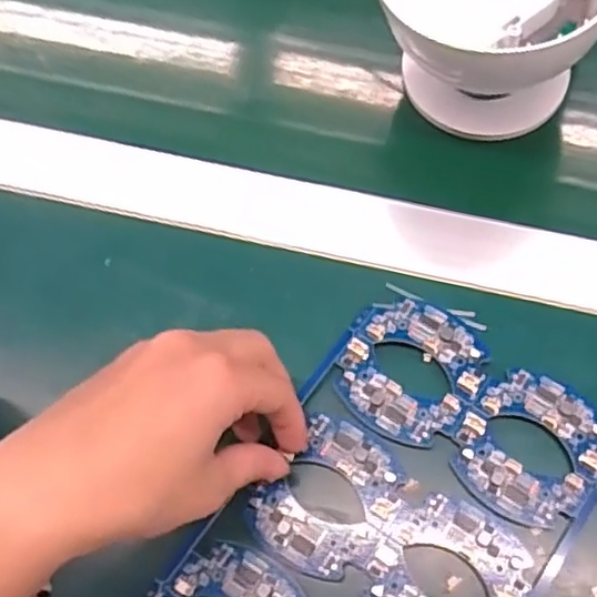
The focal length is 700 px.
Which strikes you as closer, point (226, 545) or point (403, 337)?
point (226, 545)

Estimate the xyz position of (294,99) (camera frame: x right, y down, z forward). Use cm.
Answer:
(0.0, -11.6, 43.4)

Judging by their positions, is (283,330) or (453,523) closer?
(453,523)

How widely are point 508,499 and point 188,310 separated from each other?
0.181 meters

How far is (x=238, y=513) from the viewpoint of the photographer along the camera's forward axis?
30.3cm

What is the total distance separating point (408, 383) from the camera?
0.320 m

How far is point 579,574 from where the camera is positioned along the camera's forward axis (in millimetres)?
275

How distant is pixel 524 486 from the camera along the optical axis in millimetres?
289

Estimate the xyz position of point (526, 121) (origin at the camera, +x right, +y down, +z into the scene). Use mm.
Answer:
(128, -99, 390)

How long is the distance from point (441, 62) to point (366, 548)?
227 mm

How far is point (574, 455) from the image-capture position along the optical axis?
0.292 m

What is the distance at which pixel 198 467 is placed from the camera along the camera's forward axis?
24.5 centimetres

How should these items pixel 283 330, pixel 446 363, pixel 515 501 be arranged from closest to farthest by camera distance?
pixel 515 501 → pixel 446 363 → pixel 283 330

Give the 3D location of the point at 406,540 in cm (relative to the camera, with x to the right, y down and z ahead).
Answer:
(4.6, 10.4, 28.8)

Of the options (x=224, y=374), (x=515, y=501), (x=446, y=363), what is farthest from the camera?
(x=446, y=363)

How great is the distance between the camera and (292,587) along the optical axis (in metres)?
0.288

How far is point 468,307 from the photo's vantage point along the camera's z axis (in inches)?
13.14

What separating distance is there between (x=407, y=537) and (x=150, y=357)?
0.431 ft

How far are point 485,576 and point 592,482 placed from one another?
0.206 ft

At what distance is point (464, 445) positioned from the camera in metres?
0.301

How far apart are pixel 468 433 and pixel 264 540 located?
101 mm

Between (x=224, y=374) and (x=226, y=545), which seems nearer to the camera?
(x=224, y=374)

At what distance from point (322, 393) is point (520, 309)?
0.105 metres
